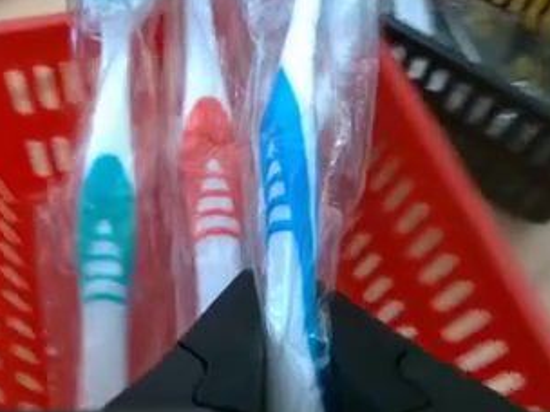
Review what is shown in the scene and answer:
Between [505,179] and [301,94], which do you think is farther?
[505,179]

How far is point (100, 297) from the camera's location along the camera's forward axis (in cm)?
11.8

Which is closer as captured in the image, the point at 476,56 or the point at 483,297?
the point at 483,297

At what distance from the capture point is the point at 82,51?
0.133 metres

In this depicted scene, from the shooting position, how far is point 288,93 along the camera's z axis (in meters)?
0.103

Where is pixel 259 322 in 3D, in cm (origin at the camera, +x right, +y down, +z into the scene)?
(-0.2, 1.7, 8.4)

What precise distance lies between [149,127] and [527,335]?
89 mm

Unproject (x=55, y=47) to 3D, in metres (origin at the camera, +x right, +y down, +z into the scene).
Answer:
(-0.053, -0.038, 0.136)

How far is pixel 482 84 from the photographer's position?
0.510ft

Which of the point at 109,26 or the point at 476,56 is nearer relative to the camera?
the point at 109,26

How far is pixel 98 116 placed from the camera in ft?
0.412

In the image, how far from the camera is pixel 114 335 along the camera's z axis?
0.381 ft

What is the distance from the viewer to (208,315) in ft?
0.278

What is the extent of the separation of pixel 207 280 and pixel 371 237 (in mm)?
62

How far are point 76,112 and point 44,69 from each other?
0.014 meters

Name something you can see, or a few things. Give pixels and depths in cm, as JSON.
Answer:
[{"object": "toothbrush pack", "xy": [203, 87], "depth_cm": 12.0}]

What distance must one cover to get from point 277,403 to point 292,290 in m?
0.017

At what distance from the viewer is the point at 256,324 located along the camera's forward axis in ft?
0.272
